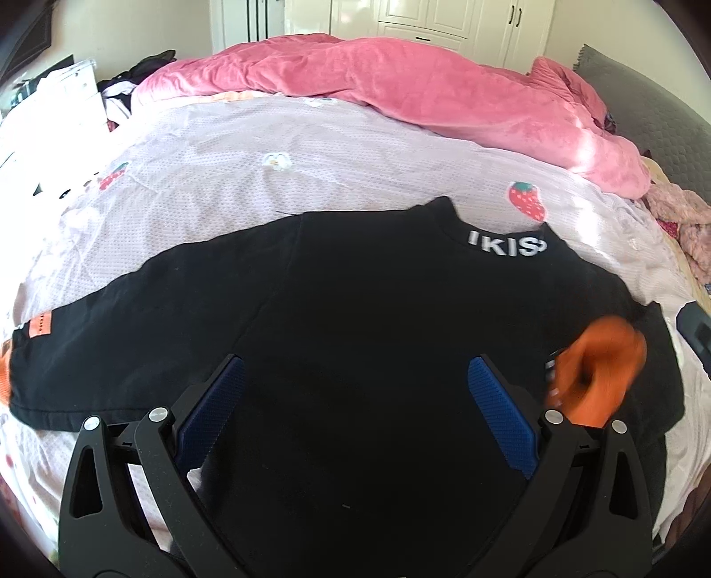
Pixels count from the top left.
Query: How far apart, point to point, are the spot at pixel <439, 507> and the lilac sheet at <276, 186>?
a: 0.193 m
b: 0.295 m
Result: b
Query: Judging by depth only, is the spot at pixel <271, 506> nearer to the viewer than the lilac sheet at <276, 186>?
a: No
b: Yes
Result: b
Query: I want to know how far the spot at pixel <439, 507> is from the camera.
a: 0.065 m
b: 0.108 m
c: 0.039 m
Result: b
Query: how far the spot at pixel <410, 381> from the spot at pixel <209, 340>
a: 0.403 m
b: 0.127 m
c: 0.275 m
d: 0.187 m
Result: b
